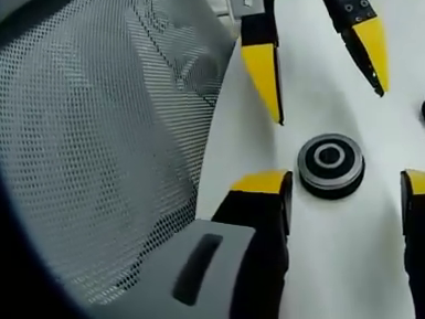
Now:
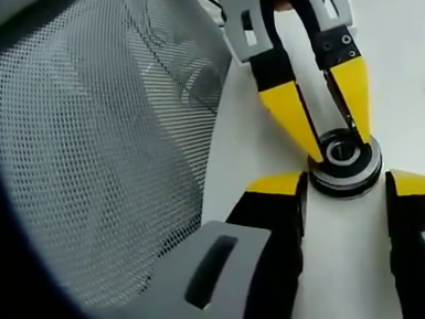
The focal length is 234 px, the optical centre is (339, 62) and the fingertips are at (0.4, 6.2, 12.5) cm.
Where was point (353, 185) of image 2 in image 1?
[337, 185]
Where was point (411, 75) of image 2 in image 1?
[401, 88]
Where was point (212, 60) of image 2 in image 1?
[211, 49]
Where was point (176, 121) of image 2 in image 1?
[171, 109]
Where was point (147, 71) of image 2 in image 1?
[146, 57]
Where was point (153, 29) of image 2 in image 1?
[155, 15]
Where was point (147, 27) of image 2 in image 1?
[149, 14]
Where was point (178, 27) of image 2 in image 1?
[179, 13]
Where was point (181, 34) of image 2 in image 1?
[181, 21]
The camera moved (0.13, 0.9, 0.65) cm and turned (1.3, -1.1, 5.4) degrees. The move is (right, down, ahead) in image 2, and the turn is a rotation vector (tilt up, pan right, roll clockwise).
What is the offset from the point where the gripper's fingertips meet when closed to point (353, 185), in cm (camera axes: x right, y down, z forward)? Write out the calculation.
Match in image 1: (337, 185)
Lens distortion: too large to triangulate
Depth ≈ 11.1 cm
Right of the camera ≈ 0.7 cm
Down from the camera ≈ 6.5 cm
From the fingertips = (right, down, depth) - fingertips = (0.7, 6.5, 11.1) - (0.4, 6.2, 12.5) = (0.3, 0.3, -1.4) cm
Between the fingers? yes
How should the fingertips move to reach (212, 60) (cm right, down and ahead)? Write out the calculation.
Match in image 1: (211, 49)
Lens distortion: too large to triangulate
Depth ≈ 25.7 cm
Right of the camera ≈ -15.7 cm
Down from the camera ≈ -0.3 cm
From the fingertips = (right, down, depth) - fingertips = (-15.7, -0.3, 25.7) - (0.4, 6.2, 12.5) = (-16.1, -6.5, 13.2) cm
Between the fingers? no
